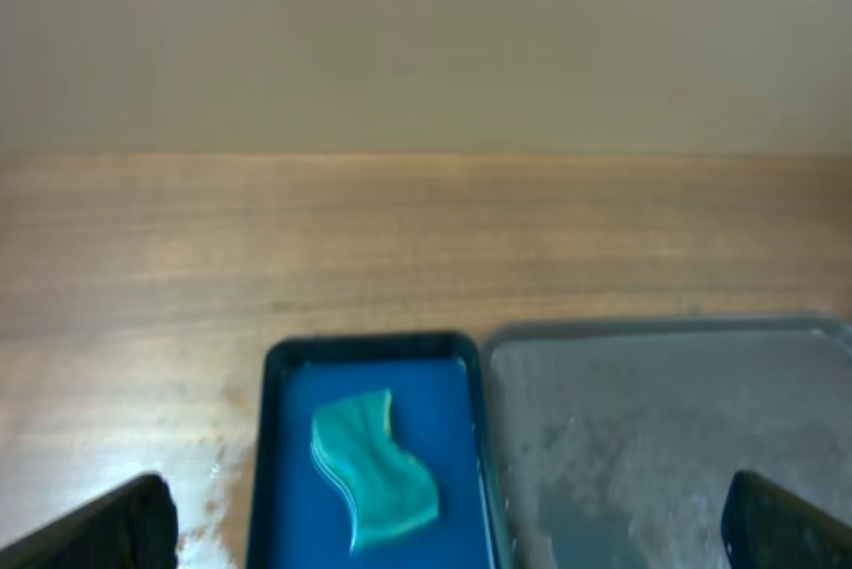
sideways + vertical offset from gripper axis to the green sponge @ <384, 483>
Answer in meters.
Go 0.051 meters to the left and 0.238 meters down.
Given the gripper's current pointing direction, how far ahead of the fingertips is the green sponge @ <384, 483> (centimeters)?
Around 25.2 centimeters forward.
